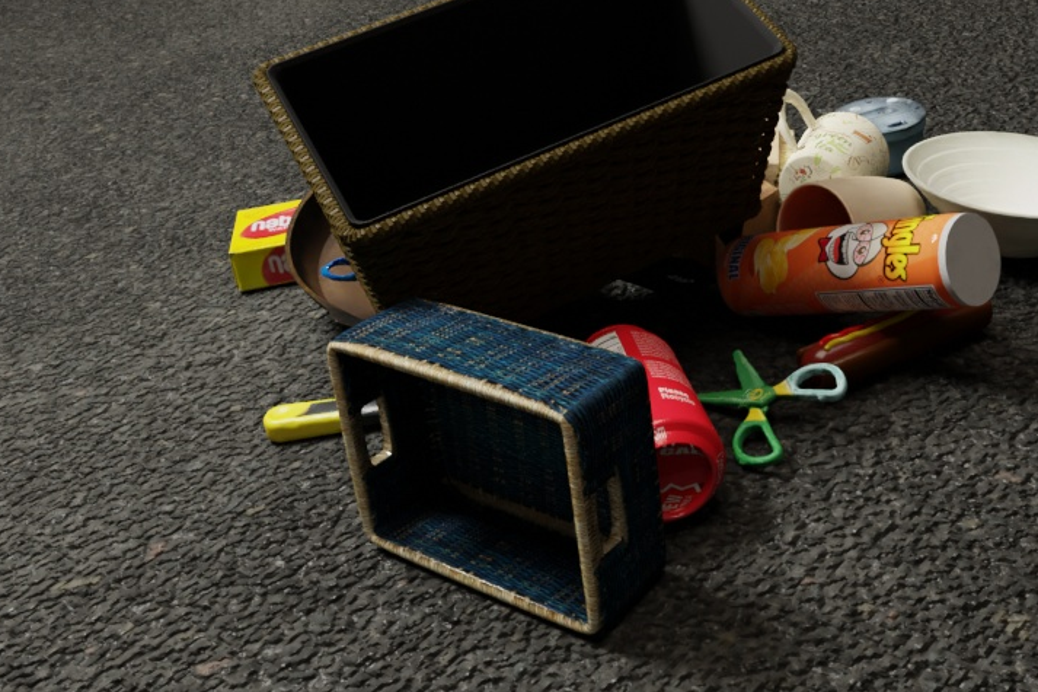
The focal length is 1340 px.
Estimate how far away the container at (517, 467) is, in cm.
76.8
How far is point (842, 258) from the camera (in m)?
0.913
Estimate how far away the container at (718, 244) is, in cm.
111.1
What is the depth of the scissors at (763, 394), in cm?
89.2
